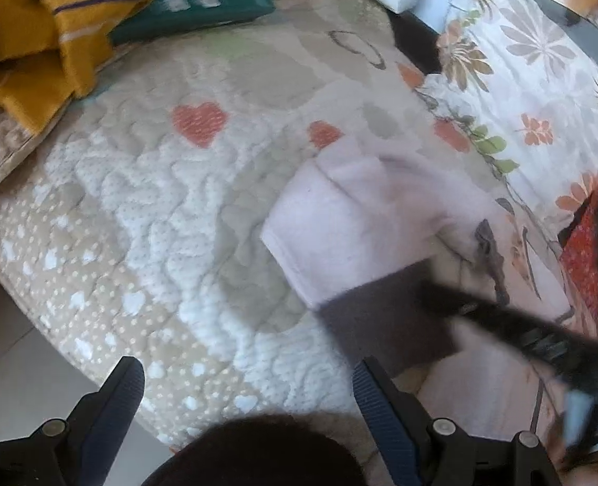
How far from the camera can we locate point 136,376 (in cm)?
8.8

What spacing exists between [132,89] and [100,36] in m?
0.047

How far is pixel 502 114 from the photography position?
18.42 inches

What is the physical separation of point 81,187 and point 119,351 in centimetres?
8.6

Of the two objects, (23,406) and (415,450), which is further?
(23,406)

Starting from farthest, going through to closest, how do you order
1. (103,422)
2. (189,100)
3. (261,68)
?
(261,68) → (189,100) → (103,422)

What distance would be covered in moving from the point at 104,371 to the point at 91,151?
11.9cm

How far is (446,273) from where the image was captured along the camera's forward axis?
28.0 cm

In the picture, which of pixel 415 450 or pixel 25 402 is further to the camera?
pixel 25 402

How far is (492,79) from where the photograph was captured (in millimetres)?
460

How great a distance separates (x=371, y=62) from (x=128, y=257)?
1.485 feet

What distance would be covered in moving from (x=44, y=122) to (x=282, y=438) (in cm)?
22.2

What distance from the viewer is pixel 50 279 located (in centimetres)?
12.6

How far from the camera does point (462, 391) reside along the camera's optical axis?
19.9 centimetres

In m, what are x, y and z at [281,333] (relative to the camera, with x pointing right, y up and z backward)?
(-0.008, -0.045, -0.157)

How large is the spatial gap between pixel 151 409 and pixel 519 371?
33.4 centimetres

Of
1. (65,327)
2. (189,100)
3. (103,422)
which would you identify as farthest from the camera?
(189,100)

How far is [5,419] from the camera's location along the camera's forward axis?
0.825 feet

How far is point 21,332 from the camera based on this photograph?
0.320m

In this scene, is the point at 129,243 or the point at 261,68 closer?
the point at 129,243

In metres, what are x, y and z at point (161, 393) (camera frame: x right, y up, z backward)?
(-0.065, -0.073, -0.134)

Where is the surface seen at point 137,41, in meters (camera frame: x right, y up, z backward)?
(-0.127, 0.177, -0.212)

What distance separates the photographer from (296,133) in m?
0.249
